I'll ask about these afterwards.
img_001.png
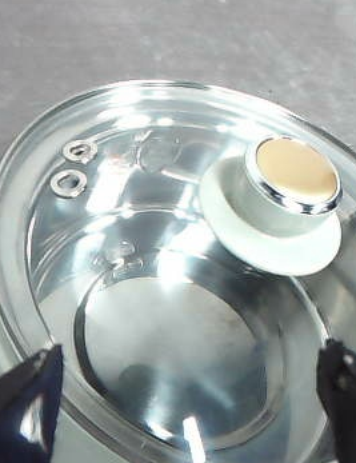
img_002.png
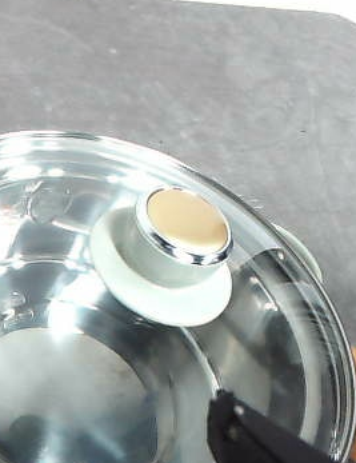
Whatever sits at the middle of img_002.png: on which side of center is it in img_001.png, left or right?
right

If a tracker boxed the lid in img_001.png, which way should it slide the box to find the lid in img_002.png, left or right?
left

